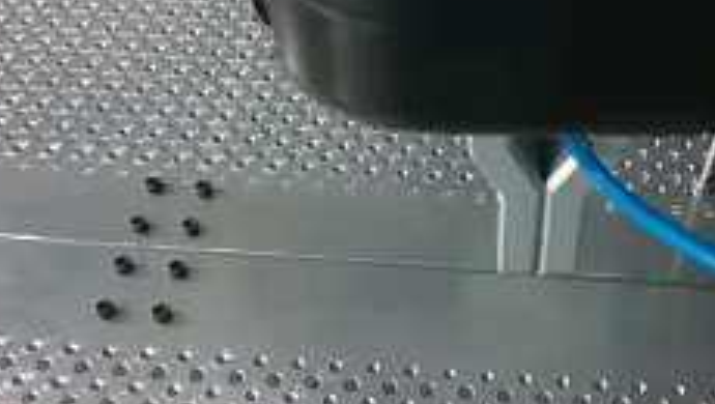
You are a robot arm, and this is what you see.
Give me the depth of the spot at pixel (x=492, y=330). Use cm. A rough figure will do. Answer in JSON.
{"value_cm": 51}
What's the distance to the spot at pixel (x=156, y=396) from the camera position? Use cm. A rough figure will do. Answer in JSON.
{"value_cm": 50}
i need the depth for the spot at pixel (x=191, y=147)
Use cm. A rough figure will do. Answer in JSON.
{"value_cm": 61}
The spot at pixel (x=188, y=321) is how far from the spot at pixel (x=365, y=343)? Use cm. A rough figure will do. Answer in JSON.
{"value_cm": 10}
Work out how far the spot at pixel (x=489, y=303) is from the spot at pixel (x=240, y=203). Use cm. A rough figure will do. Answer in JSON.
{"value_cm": 16}
